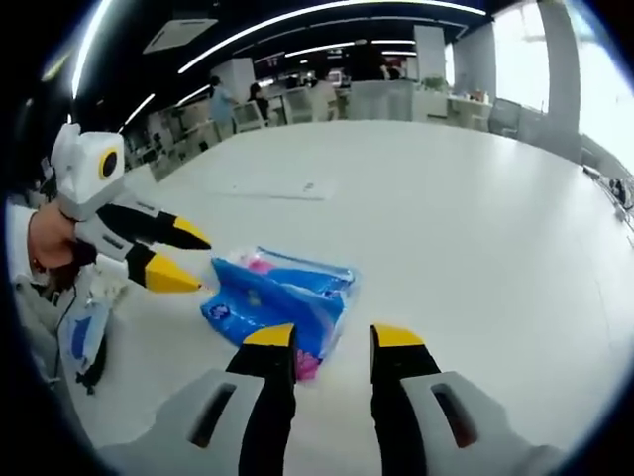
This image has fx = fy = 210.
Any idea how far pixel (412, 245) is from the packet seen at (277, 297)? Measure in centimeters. approx. 15.0 cm
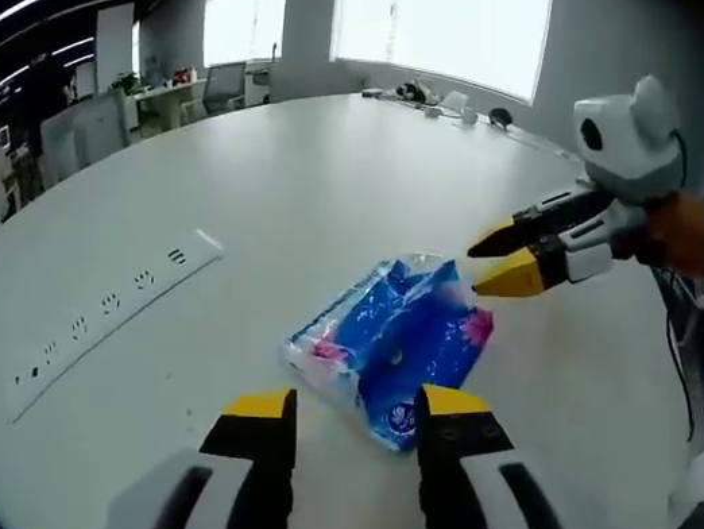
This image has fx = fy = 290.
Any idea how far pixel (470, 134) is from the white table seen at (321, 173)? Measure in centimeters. approx. 62.0 cm
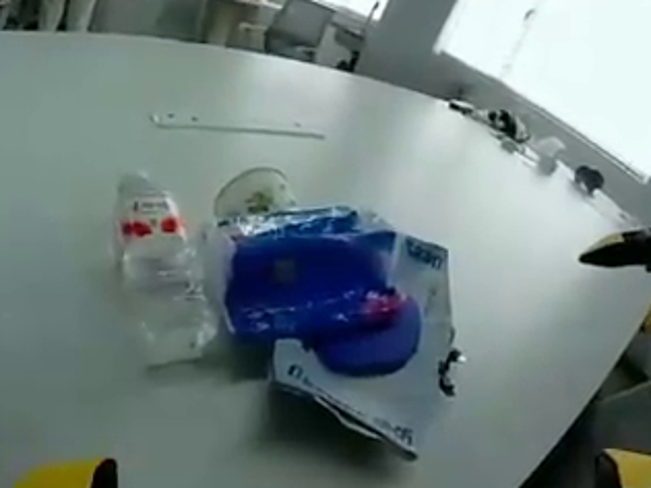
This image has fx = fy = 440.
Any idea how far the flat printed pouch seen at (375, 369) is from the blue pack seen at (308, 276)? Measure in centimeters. approx. 8.0 cm
